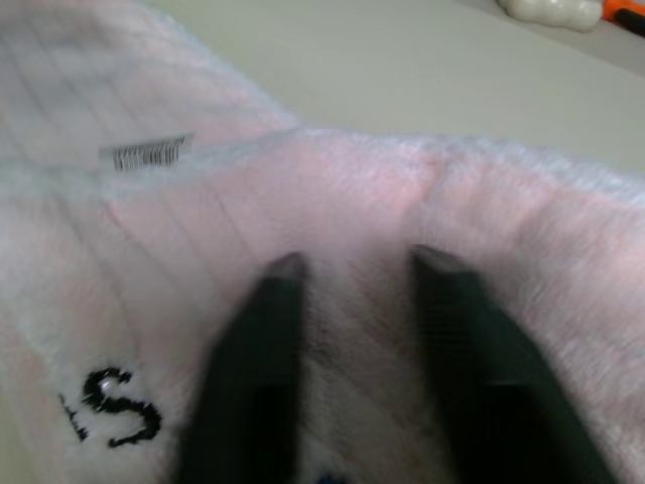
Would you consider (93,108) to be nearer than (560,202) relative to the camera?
No

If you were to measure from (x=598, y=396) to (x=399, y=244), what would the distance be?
5.1cm

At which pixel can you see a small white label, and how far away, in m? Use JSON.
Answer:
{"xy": [147, 153], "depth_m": 0.120}

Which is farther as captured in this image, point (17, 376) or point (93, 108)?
point (93, 108)

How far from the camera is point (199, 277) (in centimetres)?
9.6

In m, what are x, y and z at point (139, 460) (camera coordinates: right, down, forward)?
(-0.034, 0.041, 0.074)

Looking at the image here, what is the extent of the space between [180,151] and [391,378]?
0.295 ft

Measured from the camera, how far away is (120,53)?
0.560ft

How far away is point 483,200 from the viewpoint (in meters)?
0.10

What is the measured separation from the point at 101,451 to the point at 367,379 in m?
0.05

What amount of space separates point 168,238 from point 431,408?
73mm

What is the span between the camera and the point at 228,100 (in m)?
0.16

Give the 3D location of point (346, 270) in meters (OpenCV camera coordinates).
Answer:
(0.007, 0.007, 0.100)

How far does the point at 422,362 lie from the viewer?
0.279 feet

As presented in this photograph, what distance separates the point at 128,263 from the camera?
95 millimetres

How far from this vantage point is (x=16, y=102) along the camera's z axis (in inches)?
5.67

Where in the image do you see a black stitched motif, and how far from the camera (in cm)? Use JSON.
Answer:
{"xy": [111, 407], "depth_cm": 7.9}

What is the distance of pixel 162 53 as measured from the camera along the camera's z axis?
17.3cm
